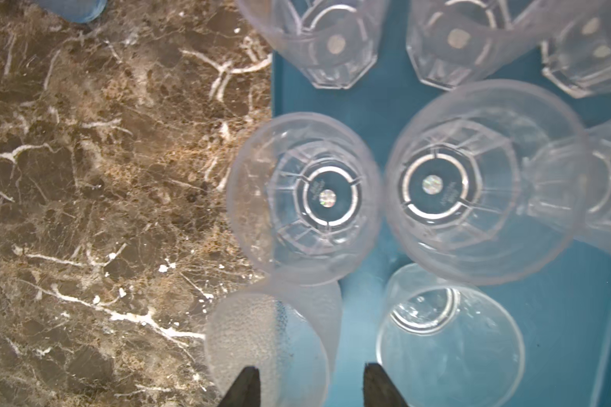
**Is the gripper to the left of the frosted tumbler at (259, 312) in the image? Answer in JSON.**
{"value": false}

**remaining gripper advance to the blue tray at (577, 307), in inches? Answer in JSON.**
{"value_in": 3.6}

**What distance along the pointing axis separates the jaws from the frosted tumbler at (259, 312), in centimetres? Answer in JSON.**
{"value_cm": 4.6}

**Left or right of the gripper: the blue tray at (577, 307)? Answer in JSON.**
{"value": "right"}

